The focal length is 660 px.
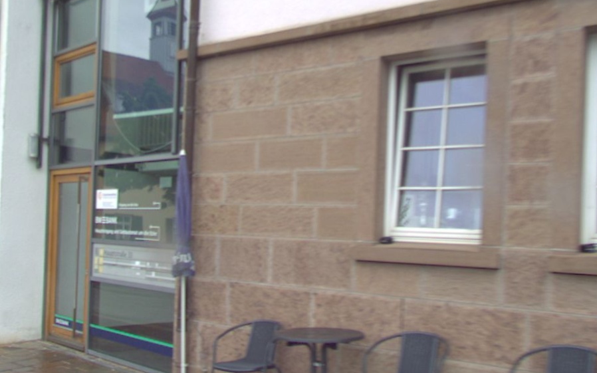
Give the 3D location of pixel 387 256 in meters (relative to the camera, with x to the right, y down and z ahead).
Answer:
(0.67, 0.52, 5.12)

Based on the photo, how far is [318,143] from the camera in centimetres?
567

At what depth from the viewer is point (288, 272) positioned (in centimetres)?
568

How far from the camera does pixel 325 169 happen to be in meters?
5.59

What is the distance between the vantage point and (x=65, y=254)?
29.3 ft

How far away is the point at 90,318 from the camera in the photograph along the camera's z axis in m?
9.18

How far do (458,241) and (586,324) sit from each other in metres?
1.07

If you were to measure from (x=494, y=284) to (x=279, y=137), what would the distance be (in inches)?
86.0

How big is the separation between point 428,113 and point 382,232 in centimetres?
147

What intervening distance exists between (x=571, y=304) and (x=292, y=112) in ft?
8.65

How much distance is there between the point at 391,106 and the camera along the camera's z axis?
17.9ft

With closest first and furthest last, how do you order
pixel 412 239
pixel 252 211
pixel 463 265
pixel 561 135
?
1. pixel 561 135
2. pixel 463 265
3. pixel 412 239
4. pixel 252 211

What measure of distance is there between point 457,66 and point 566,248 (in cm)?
174

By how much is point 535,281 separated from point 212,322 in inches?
285

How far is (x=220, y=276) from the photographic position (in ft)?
19.8

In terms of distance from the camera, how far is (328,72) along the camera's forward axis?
5649mm

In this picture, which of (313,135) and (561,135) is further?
(313,135)

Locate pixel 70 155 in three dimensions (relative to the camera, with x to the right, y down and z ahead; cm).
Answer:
(-312, -42, 881)

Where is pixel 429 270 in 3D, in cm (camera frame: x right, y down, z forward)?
(96, 61, 500)

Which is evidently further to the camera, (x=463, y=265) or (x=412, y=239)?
(x=412, y=239)

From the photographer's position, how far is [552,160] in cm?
465

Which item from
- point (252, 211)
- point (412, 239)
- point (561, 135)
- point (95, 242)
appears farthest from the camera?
point (95, 242)
